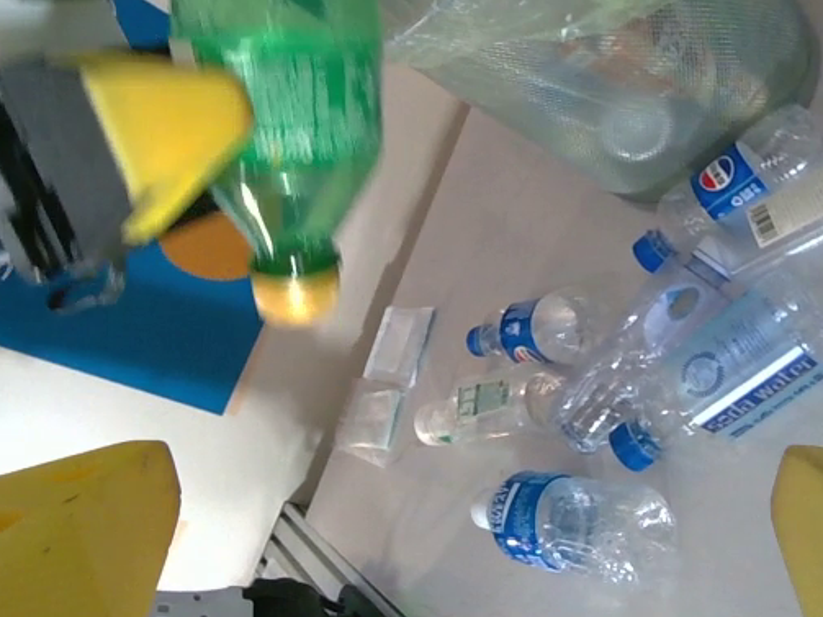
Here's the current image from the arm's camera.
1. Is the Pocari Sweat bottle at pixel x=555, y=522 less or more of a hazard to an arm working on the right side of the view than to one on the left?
More
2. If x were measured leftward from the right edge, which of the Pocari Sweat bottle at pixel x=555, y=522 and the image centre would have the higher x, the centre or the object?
The centre
